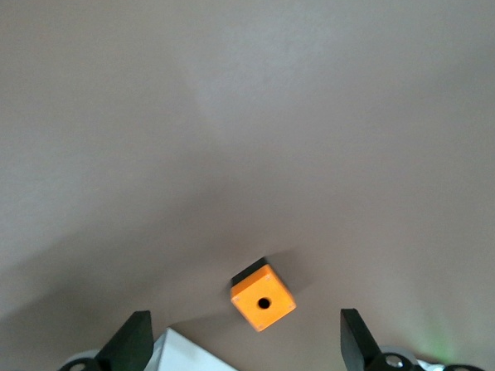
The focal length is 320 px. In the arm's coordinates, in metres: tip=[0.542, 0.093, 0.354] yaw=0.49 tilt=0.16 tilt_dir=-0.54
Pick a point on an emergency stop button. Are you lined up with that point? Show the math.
Emergency stop button: pixel (260, 295)
Going straight down, the gripper lands at: (239, 180)
Error right in the image: about 0.026 m
Error up in the image: about -0.170 m
Image right, in the arm's axes = (cos(yaw), sin(yaw)) = (cos(0.49), sin(0.49)) = (0.882, 0.471)
Image up, in the arm's axes = (-sin(yaw), cos(yaw)) = (-0.471, 0.882)
Move = error right * image right + error up * image up = 0.026 * (0.882, 0.471) + (-0.170) * (-0.471, 0.882) = (0.103, -0.138) m
Target = tip + move = (0.542, 0.093) + (0.103, -0.138) = (0.645, -0.045) m
Distance to move = sqrt(0.103^2 + (-0.138)^2) = 0.172 m
Lined up (within 0.02 m)? 0.172 >= 0.02, so no
